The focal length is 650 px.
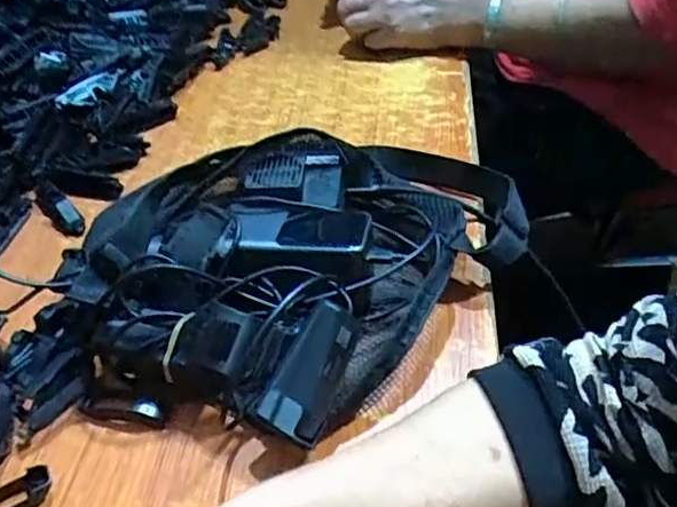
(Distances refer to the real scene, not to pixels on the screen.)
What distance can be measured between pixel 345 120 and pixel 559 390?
0.386m

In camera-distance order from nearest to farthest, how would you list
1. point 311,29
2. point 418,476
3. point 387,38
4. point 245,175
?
point 418,476
point 245,175
point 387,38
point 311,29

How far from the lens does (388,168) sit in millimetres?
508

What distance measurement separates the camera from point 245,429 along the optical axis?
1.227ft

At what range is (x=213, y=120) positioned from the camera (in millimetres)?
638

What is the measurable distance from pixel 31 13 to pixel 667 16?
0.632 metres

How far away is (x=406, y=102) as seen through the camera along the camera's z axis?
0.635m

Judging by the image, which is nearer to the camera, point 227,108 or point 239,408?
point 239,408

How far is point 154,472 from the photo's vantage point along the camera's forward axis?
14.16 inches

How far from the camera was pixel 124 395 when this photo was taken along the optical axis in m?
0.392

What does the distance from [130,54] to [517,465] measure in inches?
22.12

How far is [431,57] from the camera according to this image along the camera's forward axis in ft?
2.293

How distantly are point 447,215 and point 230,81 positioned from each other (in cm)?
34.8

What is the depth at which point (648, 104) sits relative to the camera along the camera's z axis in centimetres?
75.2

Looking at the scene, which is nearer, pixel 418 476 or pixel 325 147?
pixel 418 476

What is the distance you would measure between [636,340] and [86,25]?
0.628 metres

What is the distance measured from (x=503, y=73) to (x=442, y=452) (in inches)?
27.17

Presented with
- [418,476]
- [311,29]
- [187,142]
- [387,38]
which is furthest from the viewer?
[311,29]

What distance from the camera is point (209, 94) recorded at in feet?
2.213

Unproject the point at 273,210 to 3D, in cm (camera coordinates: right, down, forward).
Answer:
(-4.4, -3.0, 44.2)

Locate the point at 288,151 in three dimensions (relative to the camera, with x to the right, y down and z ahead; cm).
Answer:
(-3.7, -7.5, 47.7)

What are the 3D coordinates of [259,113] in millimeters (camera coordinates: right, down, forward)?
(-78, -137, 639)
